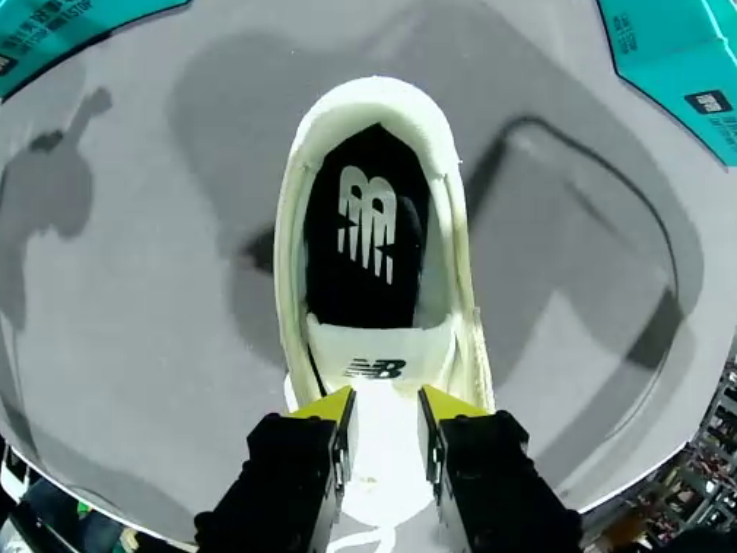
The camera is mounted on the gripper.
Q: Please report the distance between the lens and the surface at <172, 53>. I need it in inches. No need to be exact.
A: About 6in.
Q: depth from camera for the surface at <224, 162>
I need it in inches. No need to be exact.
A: The depth is 7in.
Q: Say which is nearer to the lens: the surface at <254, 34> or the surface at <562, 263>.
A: Pretty sure it's the surface at <254, 34>.
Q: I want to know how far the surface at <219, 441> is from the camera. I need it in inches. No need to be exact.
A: Around 9in.
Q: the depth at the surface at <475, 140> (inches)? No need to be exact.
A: Close to 8in.
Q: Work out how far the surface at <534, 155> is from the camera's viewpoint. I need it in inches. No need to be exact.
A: It's roughly 8in from the lens.
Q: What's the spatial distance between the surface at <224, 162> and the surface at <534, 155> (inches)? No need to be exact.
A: Around 9in.
